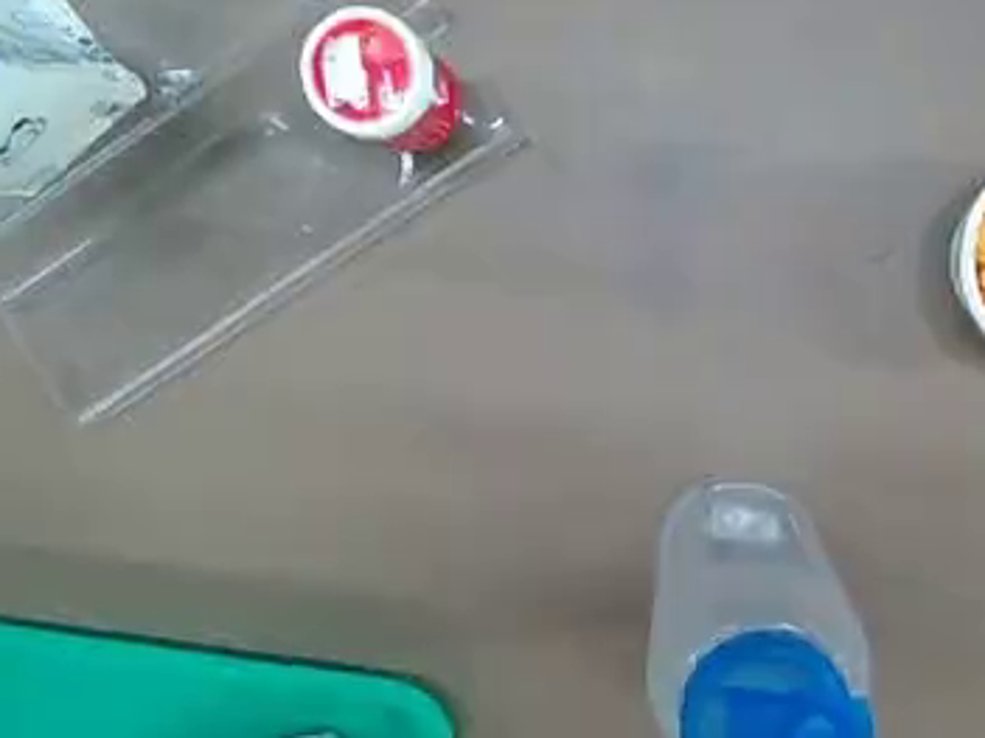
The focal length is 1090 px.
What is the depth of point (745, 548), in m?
0.497
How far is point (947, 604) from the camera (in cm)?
62.3
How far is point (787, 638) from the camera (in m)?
0.386
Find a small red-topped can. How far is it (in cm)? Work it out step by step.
Pixel: (374, 79)
Endpoints: (337, 128), (422, 43)
Size in pixels = √((422 − 337)² + (128 − 43)²) = 120 px
True size ≈ 5.3 cm
Distance from the camera = focal length × true size ÷ size in pixels = 1090 × 5.3 ÷ 120 = 48.1 cm
